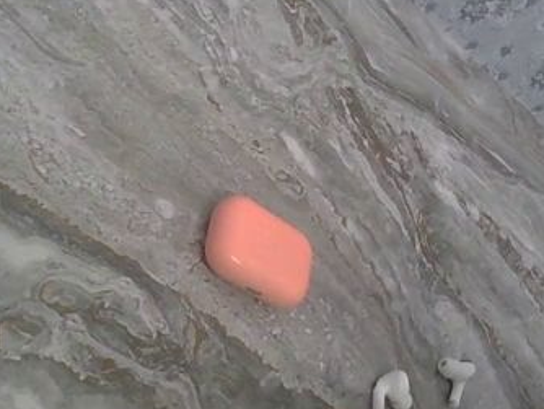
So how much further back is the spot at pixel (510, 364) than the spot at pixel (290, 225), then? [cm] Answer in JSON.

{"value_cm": 12.6}

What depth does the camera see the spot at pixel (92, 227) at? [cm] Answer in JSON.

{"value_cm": 27.3}

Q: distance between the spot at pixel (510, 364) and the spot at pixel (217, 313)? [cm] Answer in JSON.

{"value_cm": 25.8}

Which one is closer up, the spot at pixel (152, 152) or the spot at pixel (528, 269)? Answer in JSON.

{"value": "spot at pixel (152, 152)"}

